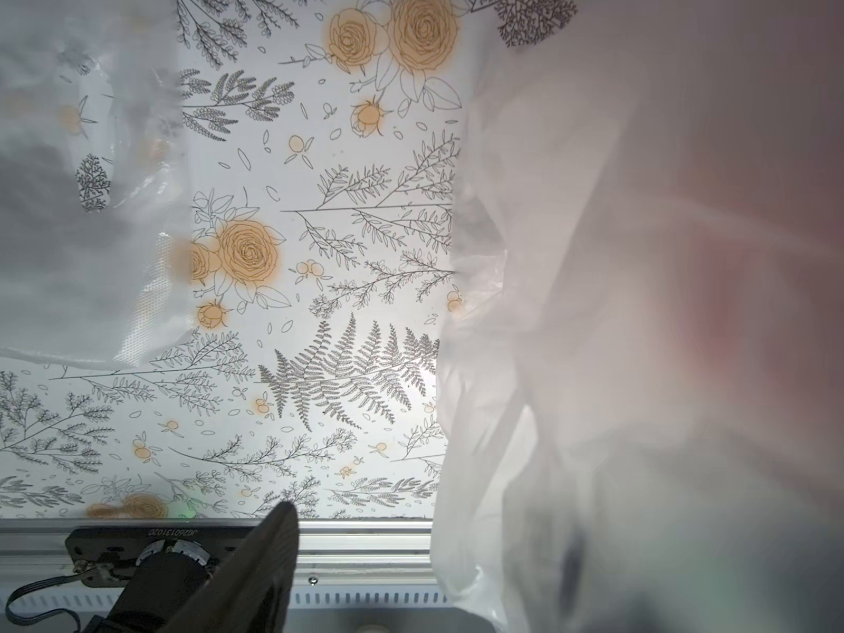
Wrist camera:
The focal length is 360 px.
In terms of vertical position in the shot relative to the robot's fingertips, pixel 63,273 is further up.
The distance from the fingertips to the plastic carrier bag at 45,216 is 0.302 m.
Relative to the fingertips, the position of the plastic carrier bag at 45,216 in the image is higher.
